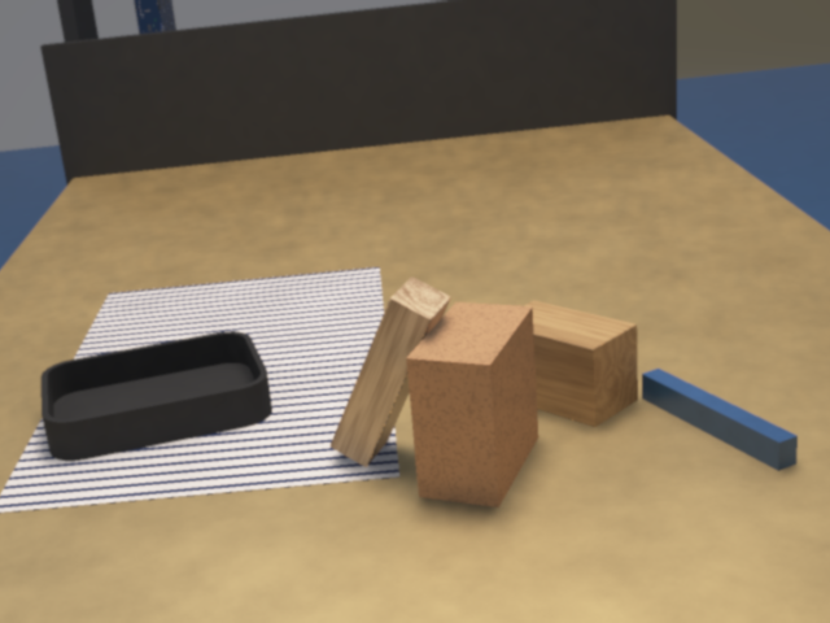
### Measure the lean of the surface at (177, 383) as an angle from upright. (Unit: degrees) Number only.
90

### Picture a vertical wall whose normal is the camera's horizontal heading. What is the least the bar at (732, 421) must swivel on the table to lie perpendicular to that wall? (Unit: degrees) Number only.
27

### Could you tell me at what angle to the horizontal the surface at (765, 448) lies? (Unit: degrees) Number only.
90

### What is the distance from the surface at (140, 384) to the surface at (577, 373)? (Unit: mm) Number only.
380

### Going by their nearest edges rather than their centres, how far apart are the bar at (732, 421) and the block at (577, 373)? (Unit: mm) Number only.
4

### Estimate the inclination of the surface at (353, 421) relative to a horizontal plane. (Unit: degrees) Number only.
90

